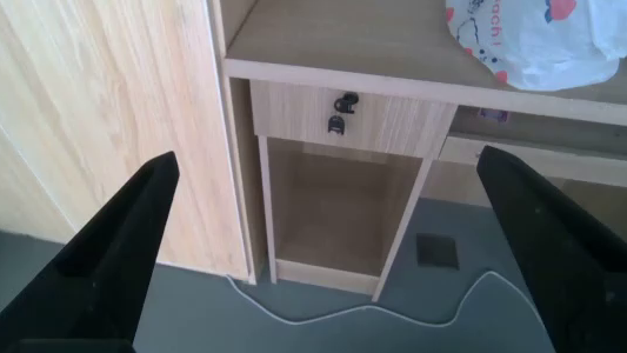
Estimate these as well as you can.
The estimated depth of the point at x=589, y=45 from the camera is 0.40 m.
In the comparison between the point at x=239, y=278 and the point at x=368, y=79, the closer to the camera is the point at x=368, y=79.
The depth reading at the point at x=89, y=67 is 0.52 m.
